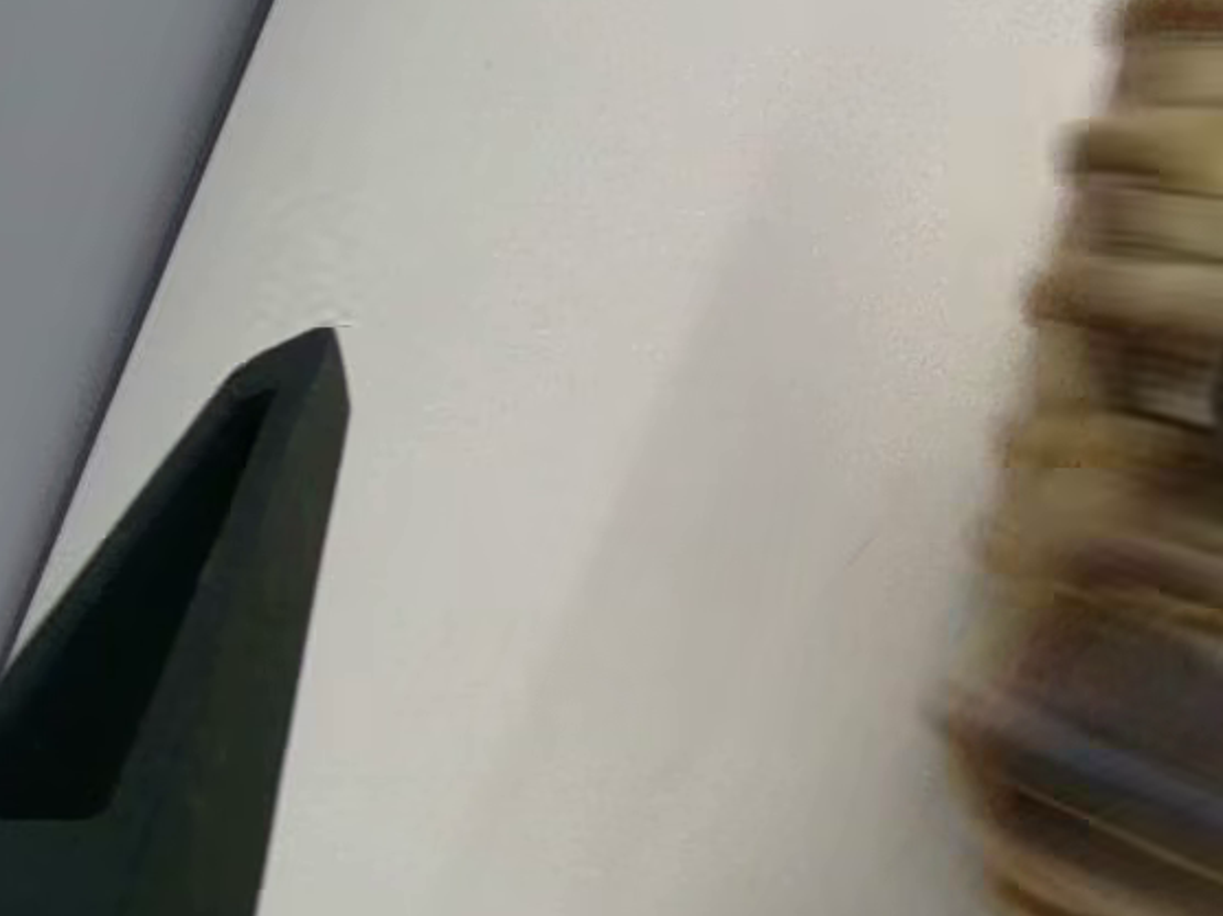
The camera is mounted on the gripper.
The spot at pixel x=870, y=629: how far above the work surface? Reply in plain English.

The spot at pixel x=870, y=629 is 0.0 inches above the work surface.

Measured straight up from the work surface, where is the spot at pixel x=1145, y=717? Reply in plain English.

The spot at pixel x=1145, y=717 is 2.0 inches above the work surface.

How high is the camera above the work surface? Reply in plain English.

The lens's height over the work surface is 8.2 inches.

